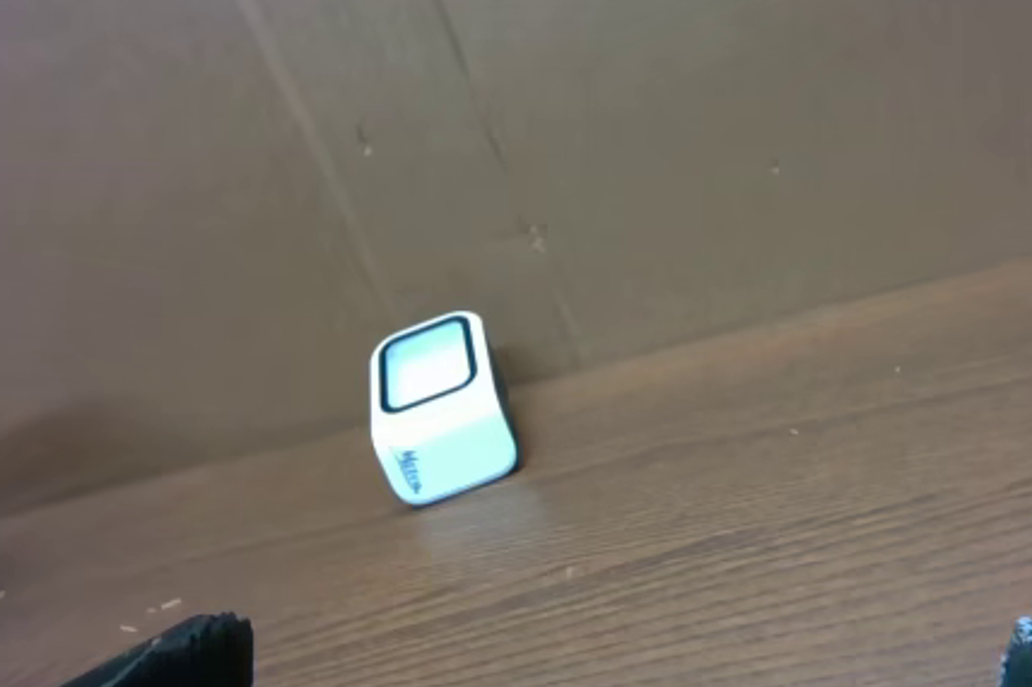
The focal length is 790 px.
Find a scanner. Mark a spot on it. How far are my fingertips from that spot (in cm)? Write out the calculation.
Where the fingertips would meet: at (616, 662), depth ~ 9.5 cm
Scanner: at (440, 408), depth ~ 52.7 cm
Forward = object depth - fingertip depth = 52.7 - 9.5 = 43.2 cm
Right of the fingertips ~ -11.9 cm
Down from the fingertips ~ -1.2 cm
Distance = sqrt(forward**2 + right**2 + down**2) = sqrt(43.2**2 + (-11.9)**2 + (-1.2)**2) = 44.8 cm
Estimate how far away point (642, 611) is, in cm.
38.1
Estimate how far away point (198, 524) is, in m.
0.649
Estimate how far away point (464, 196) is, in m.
0.619
